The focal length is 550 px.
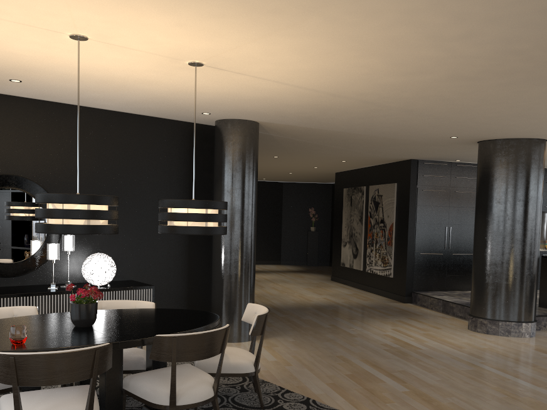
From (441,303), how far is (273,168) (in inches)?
222

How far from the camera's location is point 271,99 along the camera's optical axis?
18.5 feet

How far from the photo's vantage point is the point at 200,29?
361 centimetres

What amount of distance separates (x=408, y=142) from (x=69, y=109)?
4729mm

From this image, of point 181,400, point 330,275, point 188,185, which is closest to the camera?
point 181,400

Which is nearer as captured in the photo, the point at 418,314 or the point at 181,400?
the point at 181,400

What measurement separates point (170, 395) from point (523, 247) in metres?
5.76

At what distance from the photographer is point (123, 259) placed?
21.5ft

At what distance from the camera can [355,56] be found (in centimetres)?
408

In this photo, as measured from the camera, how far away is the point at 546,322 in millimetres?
8034

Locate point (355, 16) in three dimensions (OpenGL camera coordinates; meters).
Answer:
(0.48, 1.08, -3.30)

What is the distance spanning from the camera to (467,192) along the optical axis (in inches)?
424

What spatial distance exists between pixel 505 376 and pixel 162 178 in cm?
450

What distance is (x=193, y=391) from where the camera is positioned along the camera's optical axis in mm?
3620

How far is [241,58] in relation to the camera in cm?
424

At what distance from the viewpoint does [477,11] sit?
10.3 ft

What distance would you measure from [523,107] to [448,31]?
2.56 m

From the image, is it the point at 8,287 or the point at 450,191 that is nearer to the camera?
the point at 8,287

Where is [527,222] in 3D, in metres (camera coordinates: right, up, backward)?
(3.47, -0.24, -7.51)

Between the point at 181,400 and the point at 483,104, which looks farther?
the point at 483,104

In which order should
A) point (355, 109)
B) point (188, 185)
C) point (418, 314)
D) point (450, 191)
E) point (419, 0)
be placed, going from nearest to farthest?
point (419, 0), point (355, 109), point (188, 185), point (418, 314), point (450, 191)

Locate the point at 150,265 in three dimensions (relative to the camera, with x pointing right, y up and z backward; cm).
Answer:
(-150, -74, -678)

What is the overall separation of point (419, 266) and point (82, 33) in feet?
26.7
